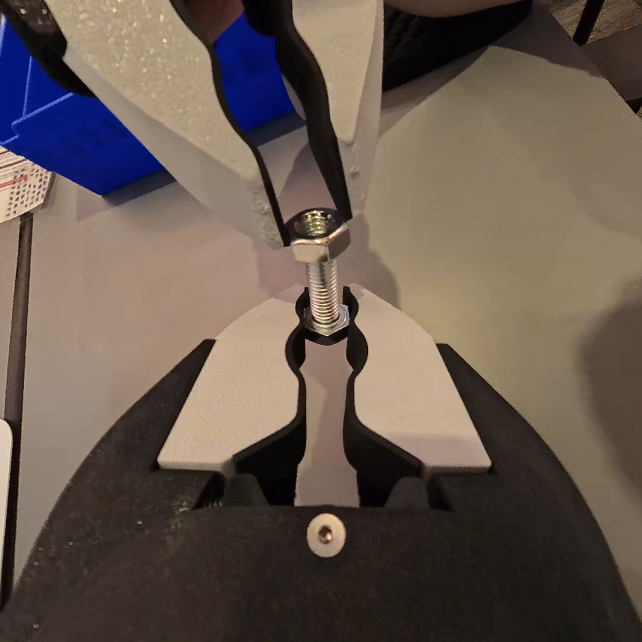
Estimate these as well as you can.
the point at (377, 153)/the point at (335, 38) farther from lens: the point at (377, 153)
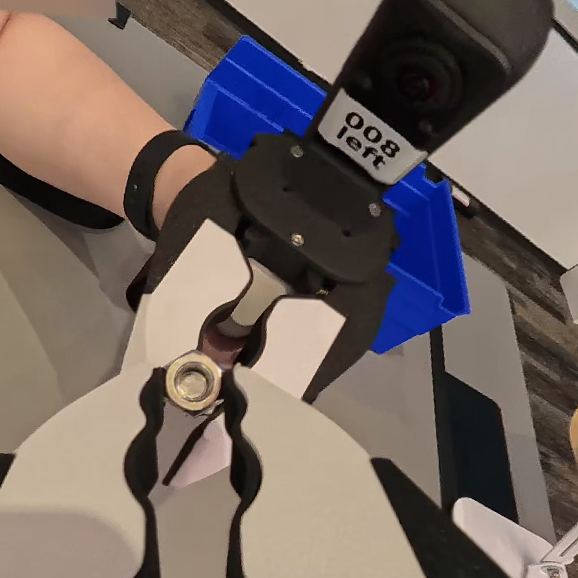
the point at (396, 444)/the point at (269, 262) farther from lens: the point at (396, 444)
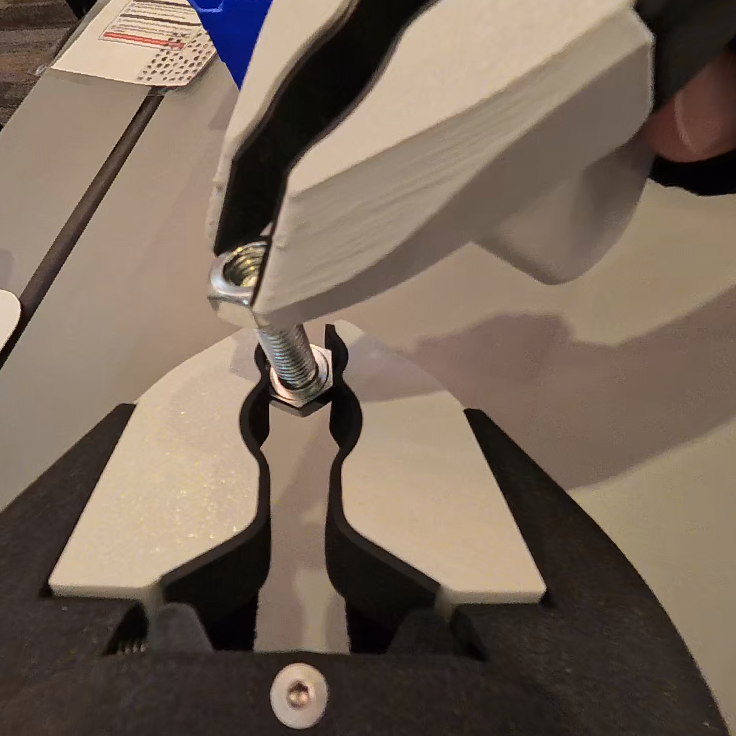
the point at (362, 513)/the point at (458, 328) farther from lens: the point at (458, 328)
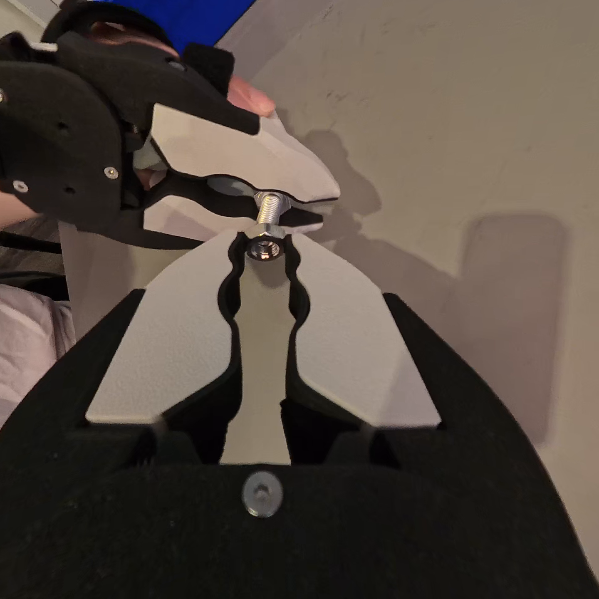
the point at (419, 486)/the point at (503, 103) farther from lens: the point at (503, 103)
